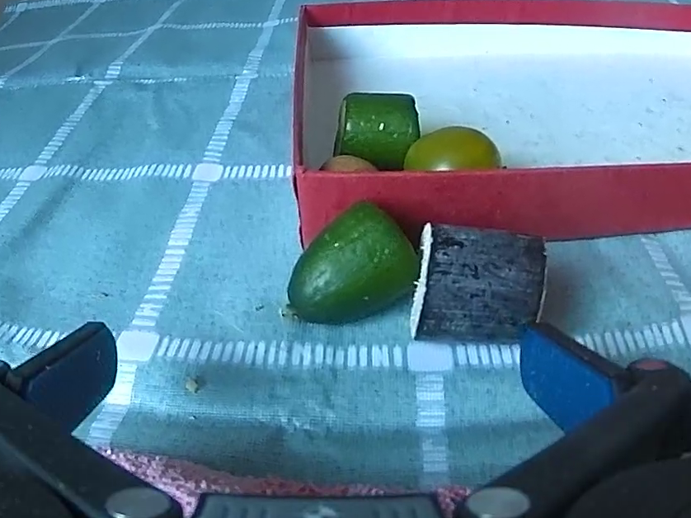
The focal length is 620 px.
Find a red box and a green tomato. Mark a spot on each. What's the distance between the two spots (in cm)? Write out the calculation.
Red box: at (610, 197), depth ≈ 19.6 cm
Green tomato: at (453, 149), depth ≈ 20.9 cm
Gap in the image plane ≈ 5.7 cm
Depth gap = 20.9 - 19.6 = 1.3 cm
Distance = √(gap in the image plane² + depth gap²) = √(5.7² + 1.3²) = 5.8 cm
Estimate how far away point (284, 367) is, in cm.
17.2
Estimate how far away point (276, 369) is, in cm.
17.1
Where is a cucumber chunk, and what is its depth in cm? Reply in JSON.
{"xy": [379, 131], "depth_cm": 22.9}
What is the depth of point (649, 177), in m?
0.19
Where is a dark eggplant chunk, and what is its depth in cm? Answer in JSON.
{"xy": [482, 284], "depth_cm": 15.8}
